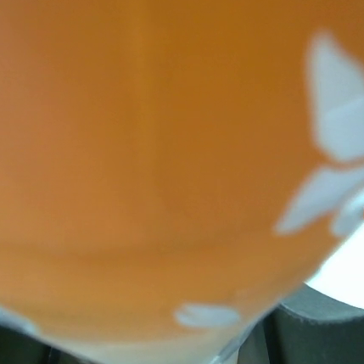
From the lens, the surface at (322, 360) is about 3.0 centimeters away.
The surface at (360, 324) appears at a camera distance of 3.1 centimeters.
The distance from the camera to the surface at (357, 354) comes out to 3.0 centimeters.
